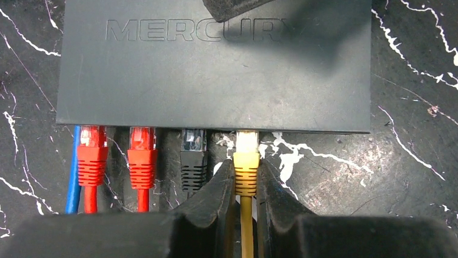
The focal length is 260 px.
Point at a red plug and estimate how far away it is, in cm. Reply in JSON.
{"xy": [142, 151], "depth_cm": 13.8}
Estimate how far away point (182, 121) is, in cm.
12.9
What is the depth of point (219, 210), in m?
0.081
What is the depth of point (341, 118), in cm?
12.7
